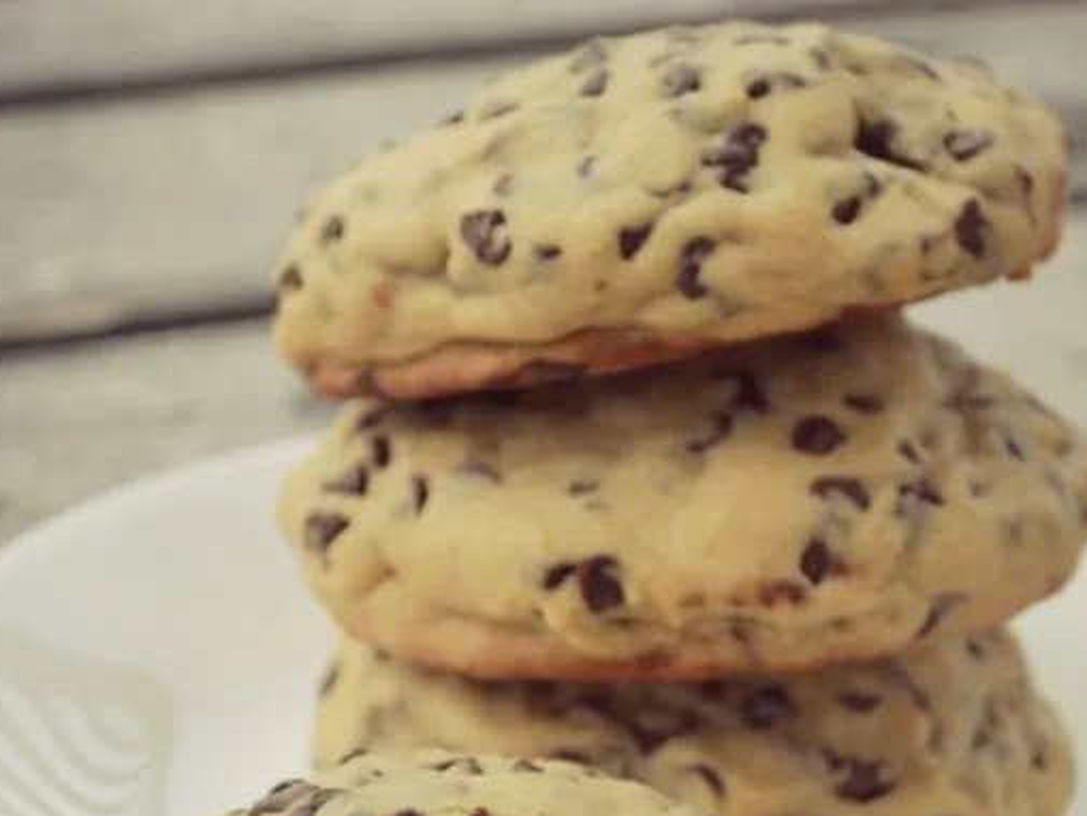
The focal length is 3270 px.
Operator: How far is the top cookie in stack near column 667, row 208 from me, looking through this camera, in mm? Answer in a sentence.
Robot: In camera coordinates, the top cookie in stack near column 667, row 208 has a depth of 348 millimetres.
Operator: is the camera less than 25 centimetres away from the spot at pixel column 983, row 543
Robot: Nope
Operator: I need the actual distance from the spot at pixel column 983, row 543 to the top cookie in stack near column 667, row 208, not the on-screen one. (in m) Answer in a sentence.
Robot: Measured in 3D, the distance from the spot at pixel column 983, row 543 to the top cookie in stack near column 667, row 208 is 0.052 metres.
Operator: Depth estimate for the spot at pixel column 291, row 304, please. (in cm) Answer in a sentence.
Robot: Measured from the camera, the spot at pixel column 291, row 304 is 37.6 centimetres away.
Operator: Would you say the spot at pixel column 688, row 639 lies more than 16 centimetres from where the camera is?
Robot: Yep
